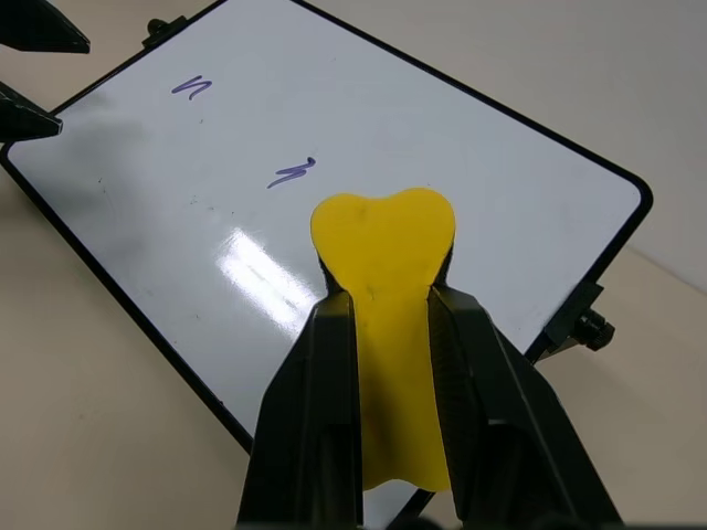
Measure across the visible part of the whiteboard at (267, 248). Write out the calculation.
True span ≈ 19.3 cm
Edges: (167, 340), (450, 84)
Span in pixels = sqrt((450 - 167)^2 + (340 - 84)^2) = 382 px
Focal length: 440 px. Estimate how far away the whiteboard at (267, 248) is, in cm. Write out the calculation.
Depth = focal length * true span / span in pixels = 440 * 19.3 / 382 = 22.2 cm
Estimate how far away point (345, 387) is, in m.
0.07
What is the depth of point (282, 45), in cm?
26.3
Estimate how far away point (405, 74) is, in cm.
24.3
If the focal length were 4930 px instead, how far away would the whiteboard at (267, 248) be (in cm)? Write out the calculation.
Depth = focal length * true span / span in pixels = 4930 * 19.3 / 382 = 249.1 cm
